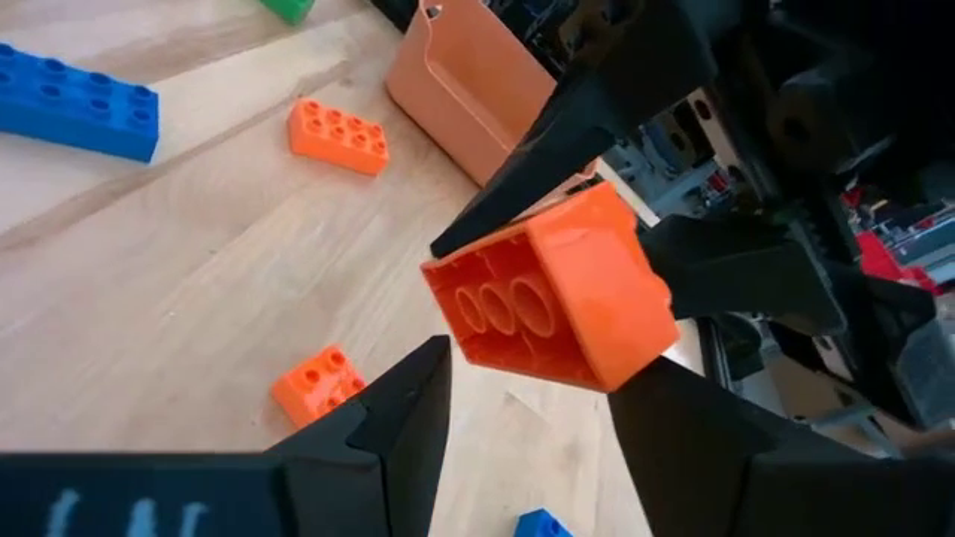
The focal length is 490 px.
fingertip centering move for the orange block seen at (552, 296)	2 millimeters right, 21 millimeters up
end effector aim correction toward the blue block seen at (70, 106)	189 millimeters left, 50 millimeters up
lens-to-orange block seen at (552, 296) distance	87 millimeters
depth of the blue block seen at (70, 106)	209 millimeters
